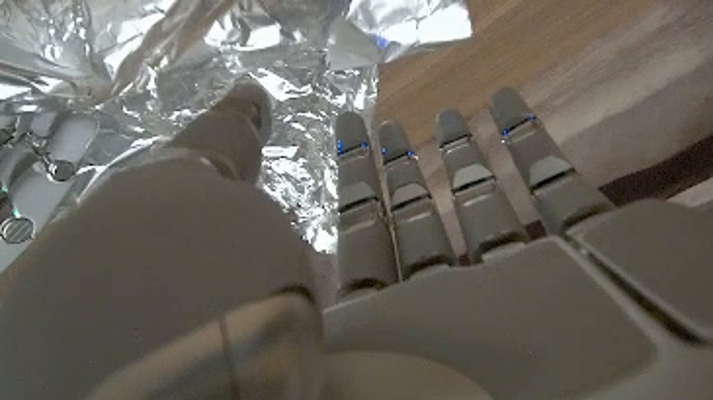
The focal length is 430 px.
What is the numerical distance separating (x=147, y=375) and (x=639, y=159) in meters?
0.495

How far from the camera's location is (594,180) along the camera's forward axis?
46.4 centimetres

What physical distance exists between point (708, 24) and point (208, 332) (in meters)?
0.515

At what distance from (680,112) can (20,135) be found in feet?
1.699

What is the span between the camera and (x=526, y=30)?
399mm

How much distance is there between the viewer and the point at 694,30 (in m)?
0.403

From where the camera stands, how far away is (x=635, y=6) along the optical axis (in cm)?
42.1

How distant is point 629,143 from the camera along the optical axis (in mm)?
440

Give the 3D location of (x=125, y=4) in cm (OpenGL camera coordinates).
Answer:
(-9.8, 7.6, -17.7)

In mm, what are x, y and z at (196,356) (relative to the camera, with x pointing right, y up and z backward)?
(-17, -15, -47)

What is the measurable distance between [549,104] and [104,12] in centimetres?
46.0

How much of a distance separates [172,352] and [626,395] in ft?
0.173

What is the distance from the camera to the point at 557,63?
1.601 feet

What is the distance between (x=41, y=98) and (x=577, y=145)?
0.479 meters

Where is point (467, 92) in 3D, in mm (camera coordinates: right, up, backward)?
(128, 115, -493)

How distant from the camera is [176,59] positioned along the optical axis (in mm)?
194

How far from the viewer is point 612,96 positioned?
0.452 m

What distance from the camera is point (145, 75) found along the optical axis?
0.633 feet
